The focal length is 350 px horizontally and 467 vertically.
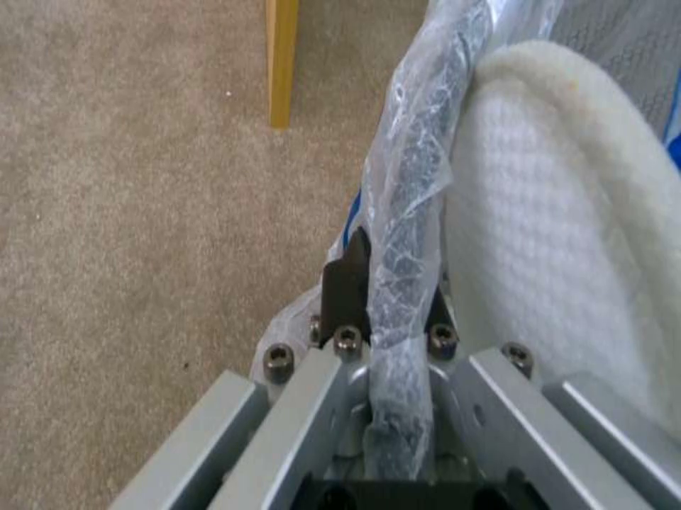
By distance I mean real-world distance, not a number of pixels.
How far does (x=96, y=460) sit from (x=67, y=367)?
0.070m

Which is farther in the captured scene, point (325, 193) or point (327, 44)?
point (327, 44)

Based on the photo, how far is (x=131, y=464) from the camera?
290 mm

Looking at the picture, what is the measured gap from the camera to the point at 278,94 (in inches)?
17.41

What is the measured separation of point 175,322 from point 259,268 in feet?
0.309

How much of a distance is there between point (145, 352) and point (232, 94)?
28.5 cm

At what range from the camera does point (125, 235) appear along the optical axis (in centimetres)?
36.9

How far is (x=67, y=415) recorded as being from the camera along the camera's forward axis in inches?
11.59

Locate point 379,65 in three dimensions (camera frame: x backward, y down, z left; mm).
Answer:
(-578, -240, -64)

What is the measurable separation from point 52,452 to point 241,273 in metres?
0.194

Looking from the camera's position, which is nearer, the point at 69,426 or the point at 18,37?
the point at 69,426

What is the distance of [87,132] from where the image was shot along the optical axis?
41.0 centimetres

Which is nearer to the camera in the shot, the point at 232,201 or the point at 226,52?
the point at 232,201

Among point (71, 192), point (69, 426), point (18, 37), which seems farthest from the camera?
point (18, 37)

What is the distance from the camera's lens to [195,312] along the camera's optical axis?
13.82 inches

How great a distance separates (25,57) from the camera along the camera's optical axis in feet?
1.438

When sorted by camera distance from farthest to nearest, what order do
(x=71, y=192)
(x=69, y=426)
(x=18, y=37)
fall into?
1. (x=18, y=37)
2. (x=71, y=192)
3. (x=69, y=426)

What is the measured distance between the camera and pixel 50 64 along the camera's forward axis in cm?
44.0

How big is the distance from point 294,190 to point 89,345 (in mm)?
246

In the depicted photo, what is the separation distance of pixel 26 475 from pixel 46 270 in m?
0.143

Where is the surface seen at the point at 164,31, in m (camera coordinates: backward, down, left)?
(-0.506, -0.249, 0.259)

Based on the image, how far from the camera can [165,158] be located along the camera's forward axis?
41.8 centimetres

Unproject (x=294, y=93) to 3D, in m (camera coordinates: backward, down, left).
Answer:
(-0.509, -0.181, 0.067)
